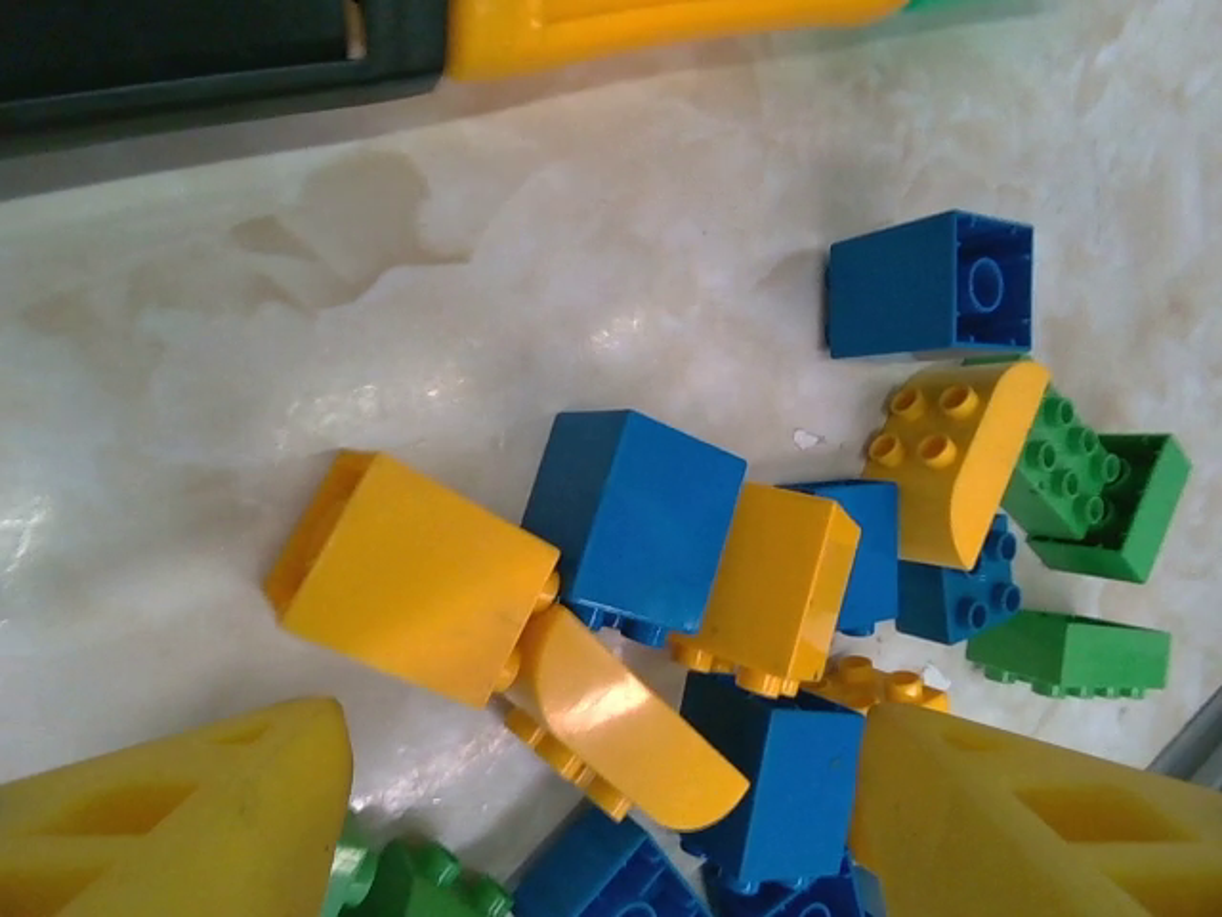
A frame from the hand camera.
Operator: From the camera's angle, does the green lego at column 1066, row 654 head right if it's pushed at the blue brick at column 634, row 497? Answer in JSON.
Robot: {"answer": "no"}
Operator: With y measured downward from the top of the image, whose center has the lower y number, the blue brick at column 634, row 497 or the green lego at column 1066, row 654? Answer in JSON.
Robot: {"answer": "the blue brick"}
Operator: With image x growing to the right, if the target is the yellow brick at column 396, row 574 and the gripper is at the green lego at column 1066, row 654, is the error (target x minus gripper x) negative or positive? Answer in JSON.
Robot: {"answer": "negative"}
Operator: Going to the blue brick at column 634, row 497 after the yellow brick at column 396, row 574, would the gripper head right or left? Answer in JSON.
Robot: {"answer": "right"}
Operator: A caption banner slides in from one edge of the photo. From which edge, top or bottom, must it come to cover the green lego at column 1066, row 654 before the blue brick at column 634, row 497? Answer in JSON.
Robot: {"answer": "bottom"}
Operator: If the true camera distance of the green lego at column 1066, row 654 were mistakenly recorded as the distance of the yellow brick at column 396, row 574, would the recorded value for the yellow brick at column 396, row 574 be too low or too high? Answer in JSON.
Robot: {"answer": "too high"}
